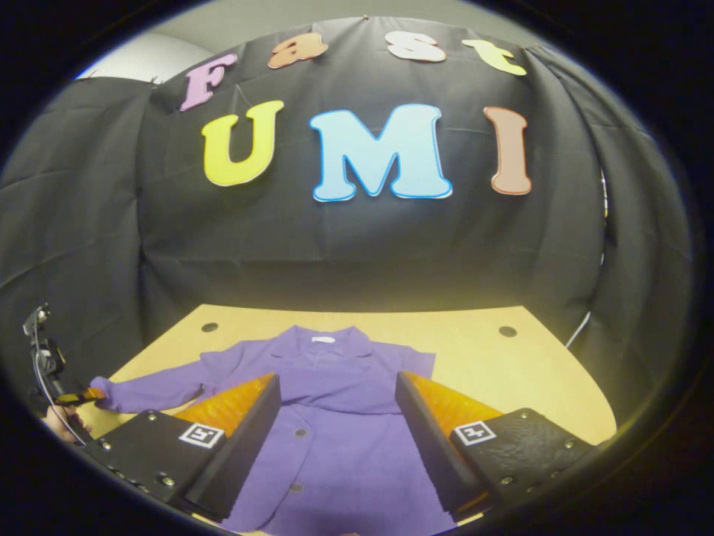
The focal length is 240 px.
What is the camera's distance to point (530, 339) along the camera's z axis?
464 millimetres

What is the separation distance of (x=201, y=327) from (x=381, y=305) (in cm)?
53.0

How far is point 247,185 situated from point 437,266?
0.59 meters

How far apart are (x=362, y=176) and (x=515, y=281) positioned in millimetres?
566

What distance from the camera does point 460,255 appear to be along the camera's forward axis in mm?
601

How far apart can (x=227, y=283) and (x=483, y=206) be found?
0.80 metres

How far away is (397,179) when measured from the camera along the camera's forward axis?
1.770ft

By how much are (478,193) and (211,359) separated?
0.79 m

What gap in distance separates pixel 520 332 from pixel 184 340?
2.939ft

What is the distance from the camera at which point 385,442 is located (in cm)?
25.2

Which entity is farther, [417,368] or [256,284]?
[256,284]

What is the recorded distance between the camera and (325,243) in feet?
2.03

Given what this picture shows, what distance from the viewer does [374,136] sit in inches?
20.53

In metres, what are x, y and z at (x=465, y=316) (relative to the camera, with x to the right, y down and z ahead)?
(0.312, 0.151, 0.618)

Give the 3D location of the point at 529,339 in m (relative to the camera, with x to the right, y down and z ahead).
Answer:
(0.442, 0.198, 0.462)

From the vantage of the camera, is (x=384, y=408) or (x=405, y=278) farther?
(x=405, y=278)

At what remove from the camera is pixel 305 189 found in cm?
58.7

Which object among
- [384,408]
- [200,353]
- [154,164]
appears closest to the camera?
[384,408]

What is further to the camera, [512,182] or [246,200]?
[246,200]

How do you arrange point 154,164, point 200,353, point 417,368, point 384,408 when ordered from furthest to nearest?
point 154,164
point 200,353
point 417,368
point 384,408

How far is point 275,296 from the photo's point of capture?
2.252ft

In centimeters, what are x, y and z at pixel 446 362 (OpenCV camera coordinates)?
(19.0, 22.0, 43.6)

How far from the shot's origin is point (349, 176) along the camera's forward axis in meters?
0.56
